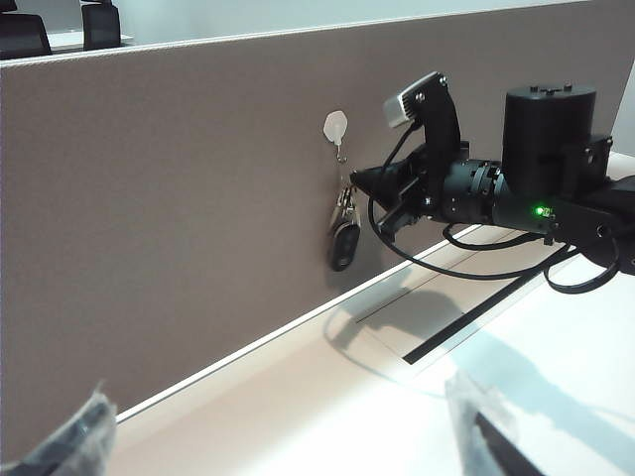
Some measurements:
What's the depth to the spot at pixel (x=278, y=96)?
The scene depth at the spot at pixel (x=278, y=96) is 16.0 inches.
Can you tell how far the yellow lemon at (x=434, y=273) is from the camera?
This photo doesn't show any yellow lemon.
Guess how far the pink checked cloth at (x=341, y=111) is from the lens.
I can't see the pink checked cloth here.
How far is the hook from where the picture was taken?
The hook sits 18.3 inches from the camera.
Where in the image can you see a brown panel?
(x=180, y=178)
